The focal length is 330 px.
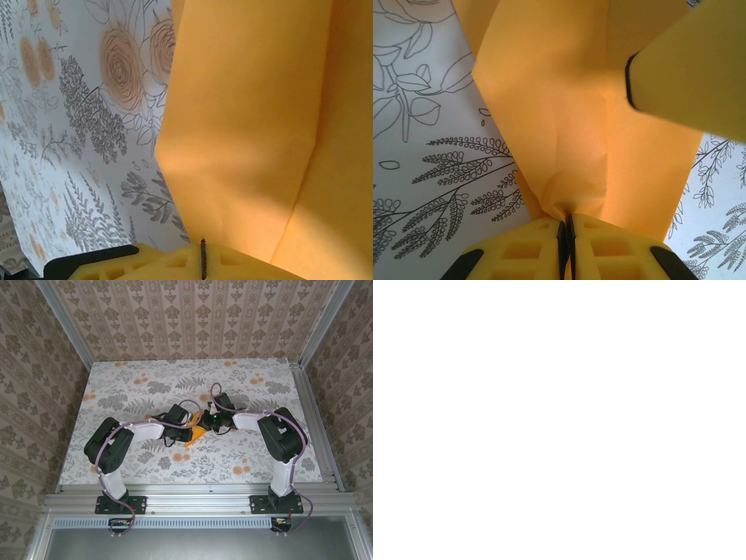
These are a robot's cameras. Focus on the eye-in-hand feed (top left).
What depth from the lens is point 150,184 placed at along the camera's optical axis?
0.554 feet

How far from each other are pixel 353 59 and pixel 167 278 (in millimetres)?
65

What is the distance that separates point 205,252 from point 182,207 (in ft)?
0.169

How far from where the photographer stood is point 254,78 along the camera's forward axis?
0.304ft

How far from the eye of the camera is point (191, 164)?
123mm

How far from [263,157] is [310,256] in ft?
0.112

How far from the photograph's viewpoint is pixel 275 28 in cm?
8.3

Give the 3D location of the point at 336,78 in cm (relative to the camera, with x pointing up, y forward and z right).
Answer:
(1.5, 8.0, 3.7)

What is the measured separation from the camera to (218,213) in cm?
12.5

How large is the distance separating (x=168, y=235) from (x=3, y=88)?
0.300 metres

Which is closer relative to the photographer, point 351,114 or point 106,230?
point 351,114

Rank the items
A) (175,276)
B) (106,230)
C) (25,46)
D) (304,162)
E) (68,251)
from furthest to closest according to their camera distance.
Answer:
1. (68,251)
2. (25,46)
3. (106,230)
4. (304,162)
5. (175,276)

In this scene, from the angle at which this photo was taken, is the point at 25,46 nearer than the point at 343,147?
No

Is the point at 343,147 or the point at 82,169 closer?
the point at 343,147

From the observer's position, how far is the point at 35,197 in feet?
1.316

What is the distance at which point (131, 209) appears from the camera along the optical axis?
0.644 feet

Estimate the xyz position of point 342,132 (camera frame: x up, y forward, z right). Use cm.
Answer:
(0.2, 8.2, 4.0)

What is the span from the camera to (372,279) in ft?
0.286

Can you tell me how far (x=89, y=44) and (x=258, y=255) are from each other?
0.134 m

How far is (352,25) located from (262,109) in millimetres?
32

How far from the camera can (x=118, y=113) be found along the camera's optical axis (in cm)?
17.4

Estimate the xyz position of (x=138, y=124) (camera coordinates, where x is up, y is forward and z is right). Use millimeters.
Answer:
(7, 162, -23)

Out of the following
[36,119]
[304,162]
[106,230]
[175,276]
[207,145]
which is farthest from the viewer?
[36,119]
